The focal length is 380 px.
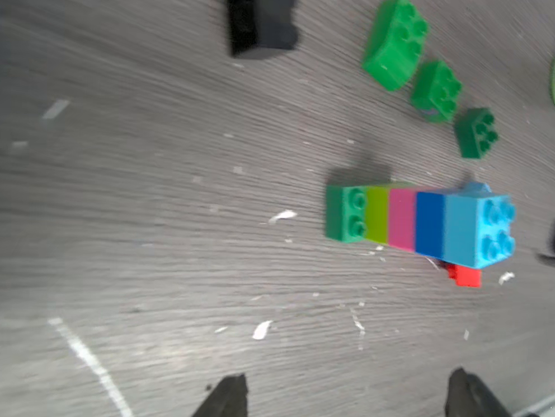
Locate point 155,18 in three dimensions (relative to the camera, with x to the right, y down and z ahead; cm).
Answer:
(-5.1, -7.8, 17.1)

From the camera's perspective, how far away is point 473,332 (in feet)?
1.165

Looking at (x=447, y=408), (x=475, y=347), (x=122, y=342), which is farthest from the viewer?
(x=475, y=347)

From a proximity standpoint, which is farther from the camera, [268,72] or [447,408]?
[268,72]

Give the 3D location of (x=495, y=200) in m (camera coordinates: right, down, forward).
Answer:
(0.107, -0.004, 0.167)

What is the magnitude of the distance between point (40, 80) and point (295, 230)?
13.3 centimetres

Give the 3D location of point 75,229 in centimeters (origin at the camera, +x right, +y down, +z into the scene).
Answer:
(-7.8, 0.7, 16.7)

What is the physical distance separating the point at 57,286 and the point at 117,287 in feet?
0.068

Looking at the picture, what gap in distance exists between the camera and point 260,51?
0.173m

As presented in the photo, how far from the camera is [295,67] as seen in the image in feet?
0.694

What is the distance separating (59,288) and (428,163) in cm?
24.8

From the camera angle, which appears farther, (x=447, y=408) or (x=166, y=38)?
(x=166, y=38)

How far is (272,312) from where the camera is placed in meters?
0.222

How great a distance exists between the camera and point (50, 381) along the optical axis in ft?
0.555

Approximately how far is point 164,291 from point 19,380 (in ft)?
0.182

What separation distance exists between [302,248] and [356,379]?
107 millimetres

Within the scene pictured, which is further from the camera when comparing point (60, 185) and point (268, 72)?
point (268, 72)

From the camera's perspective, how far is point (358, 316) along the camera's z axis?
26.2cm

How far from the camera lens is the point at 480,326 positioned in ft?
1.185

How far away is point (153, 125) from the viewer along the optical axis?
17.6cm

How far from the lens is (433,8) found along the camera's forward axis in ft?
0.891

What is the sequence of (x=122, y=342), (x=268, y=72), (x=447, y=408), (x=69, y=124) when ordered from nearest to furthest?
(x=447, y=408) → (x=69, y=124) → (x=122, y=342) → (x=268, y=72)

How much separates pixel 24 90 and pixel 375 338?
0.242m
